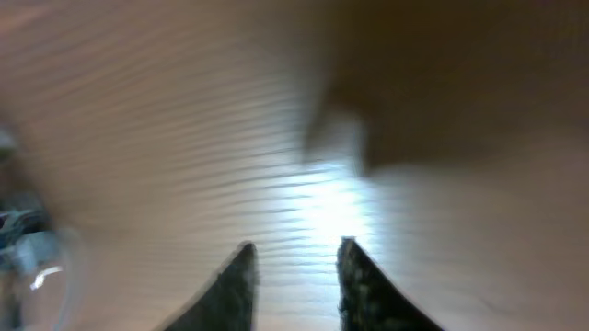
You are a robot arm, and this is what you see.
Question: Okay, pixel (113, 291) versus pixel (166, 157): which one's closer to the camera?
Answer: Pixel (166, 157)

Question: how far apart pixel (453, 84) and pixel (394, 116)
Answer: 2.0 cm

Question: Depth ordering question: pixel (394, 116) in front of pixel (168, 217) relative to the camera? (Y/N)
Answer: Y

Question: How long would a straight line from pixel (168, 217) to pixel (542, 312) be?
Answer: 17.0 cm

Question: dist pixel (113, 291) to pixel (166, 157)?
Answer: 12.0 cm

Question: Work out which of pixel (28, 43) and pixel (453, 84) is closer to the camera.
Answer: Pixel (453, 84)

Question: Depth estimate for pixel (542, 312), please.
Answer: 11.8 cm

